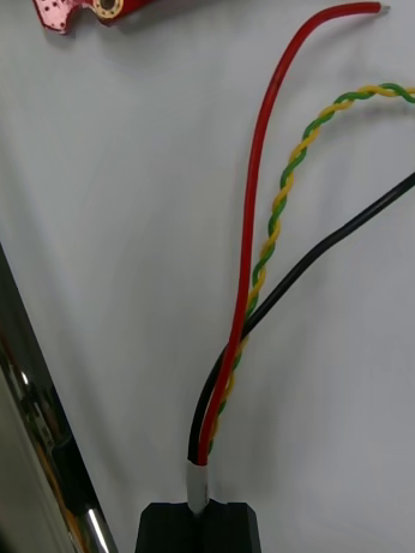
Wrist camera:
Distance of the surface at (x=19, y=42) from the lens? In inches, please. Depth: 3.7 inches.
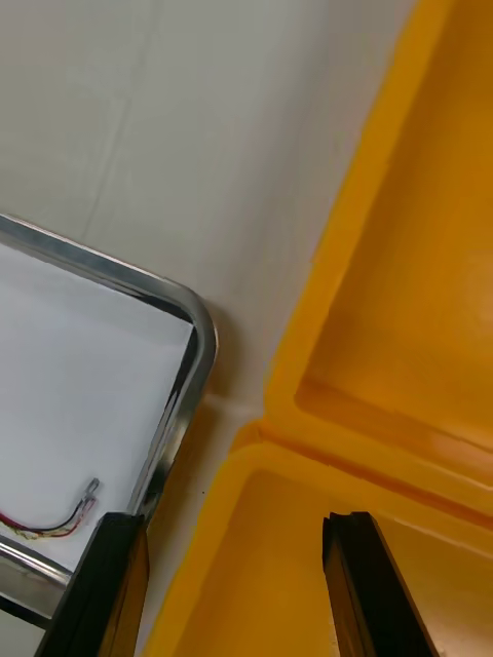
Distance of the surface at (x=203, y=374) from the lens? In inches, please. Depth: 9.8 inches.
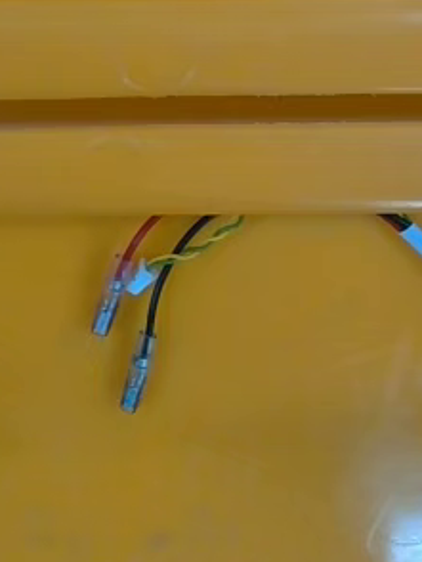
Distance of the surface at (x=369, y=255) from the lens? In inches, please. Depth: 8.1 inches.
